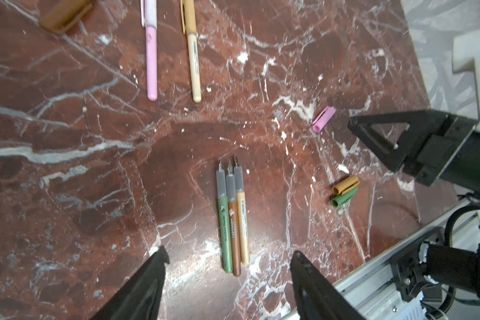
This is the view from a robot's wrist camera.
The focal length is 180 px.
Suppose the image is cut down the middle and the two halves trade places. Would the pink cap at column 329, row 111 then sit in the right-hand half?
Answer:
no
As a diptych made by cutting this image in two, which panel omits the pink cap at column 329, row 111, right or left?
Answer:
left
